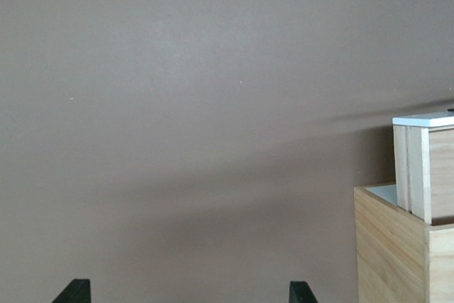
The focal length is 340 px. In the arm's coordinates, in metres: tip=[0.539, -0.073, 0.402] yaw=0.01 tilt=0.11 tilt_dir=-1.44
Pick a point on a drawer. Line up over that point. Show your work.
Drawer: pixel (443, 166)
Spot straight below the gripper: (202, 149)
Gap right in the picture ≈ 0.327 m
Gap up in the picture ≈ -0.008 m
Picture right, in the arm's axes = (cos(yaw), sin(yaw)) = (cos(0.01), sin(0.01)) = (1.000, 0.010)
Picture up, in the arm's axes = (-sin(yaw), cos(yaw)) = (-0.010, 1.000)
Move = gap right × picture right + gap up × picture up = 0.327 × (1.000, 0.010) + (-0.008) × (-0.010, 1.000) = (0.327, -0.005) m
Goal = tip + move = (0.539, -0.073) + (0.327, -0.005) = (0.866, -0.078) m
Distance to move = √(0.327² + (-0.005)²) = 0.327 m
Lined up before the move (within 0.02 m)? 0.327 ≥ 0.02, so no
